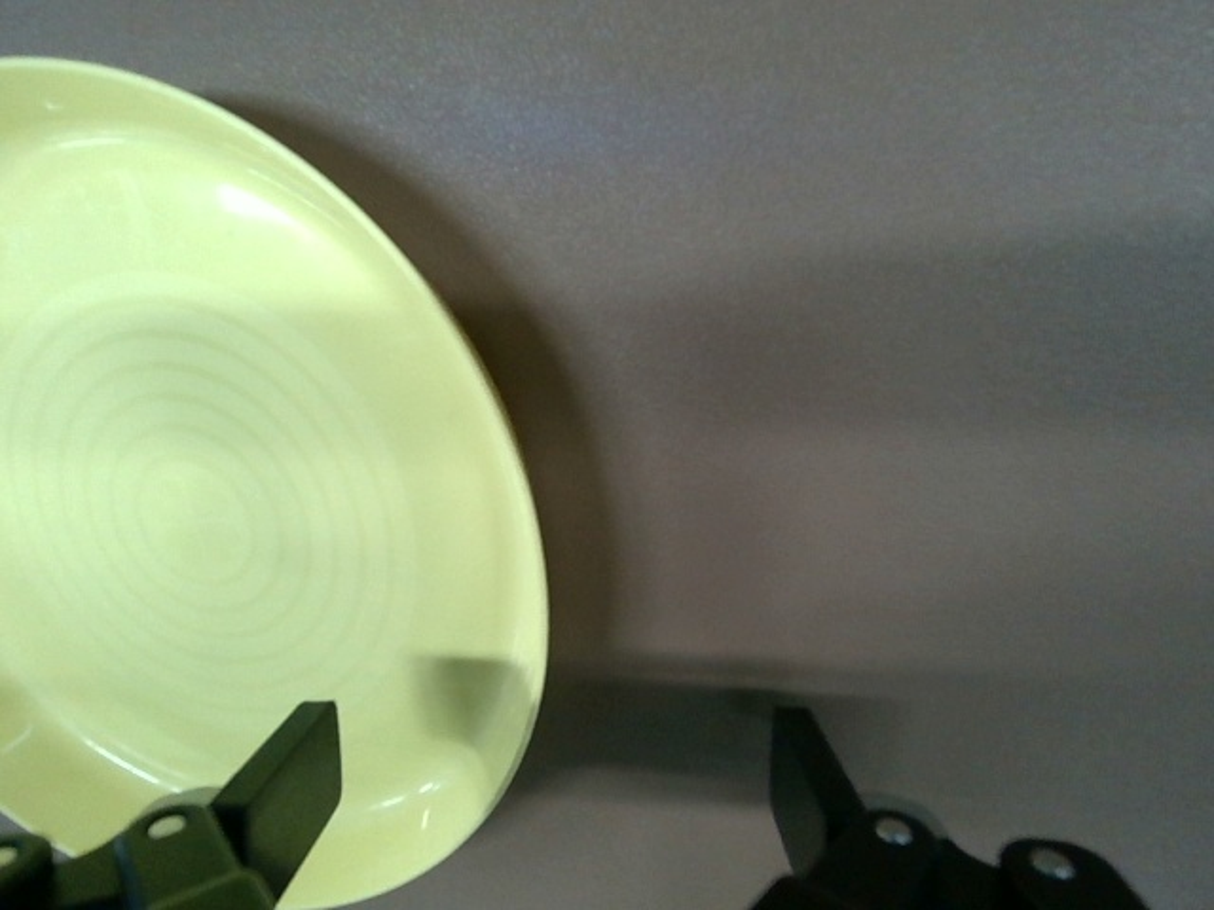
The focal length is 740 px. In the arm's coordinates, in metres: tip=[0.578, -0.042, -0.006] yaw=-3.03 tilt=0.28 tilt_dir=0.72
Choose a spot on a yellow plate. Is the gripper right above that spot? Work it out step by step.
Yellow plate: at (268, 510)
Where the gripper would land: (563, 725)
Error right in the picture ≈ -0.061 m
Error up in the picture ≈ 0.050 m
Picture right, in the arm's axes = (cos(yaw), sin(yaw)) = (cos(-3.03), sin(-3.03)) = (-0.994, -0.111)
Picture up, in the arm's axes = (-sin(yaw), cos(yaw)) = (0.111, -0.994)
Move = error right * picture right + error up * picture up = -0.061 * (-0.994, -0.111) + 0.050 * (0.111, -0.994) = (0.066, -0.043) m
Goal = tip + move = (0.578, -0.042) + (0.066, -0.043) = (0.644, -0.085) m
Length of the move = sqrt(0.066^2 + (-0.043)^2) = 0.079 m
Lined up (within 0.02 m)? 0.079 >= 0.02, so no
